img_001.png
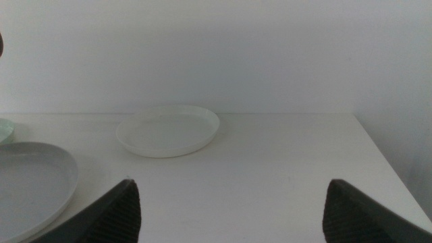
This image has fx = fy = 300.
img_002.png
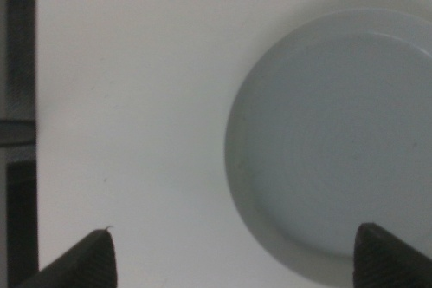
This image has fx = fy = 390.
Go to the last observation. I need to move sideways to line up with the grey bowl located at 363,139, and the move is 4 inches right.
